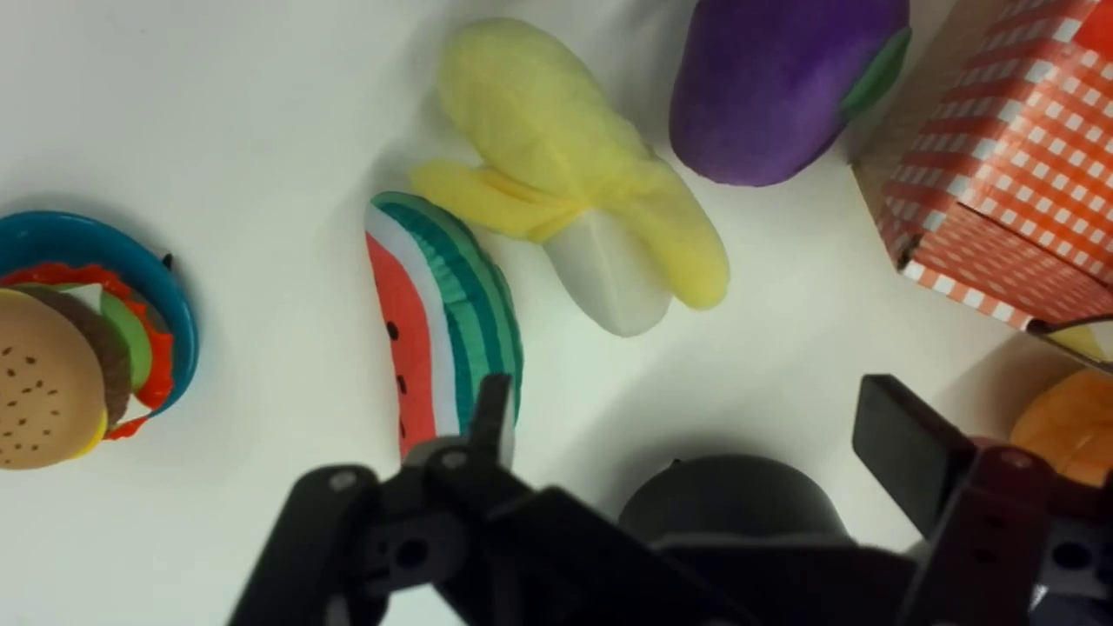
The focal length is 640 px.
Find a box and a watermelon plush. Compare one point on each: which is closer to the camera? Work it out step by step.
Box: at (983, 166), depth ≈ 16.9 cm
Watermelon plush: at (442, 288), depth ≈ 23.9 cm
Comparison: 16.9 < 23.9
Closer: box
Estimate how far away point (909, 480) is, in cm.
13.5
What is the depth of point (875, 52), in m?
0.198
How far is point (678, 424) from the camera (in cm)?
31.3
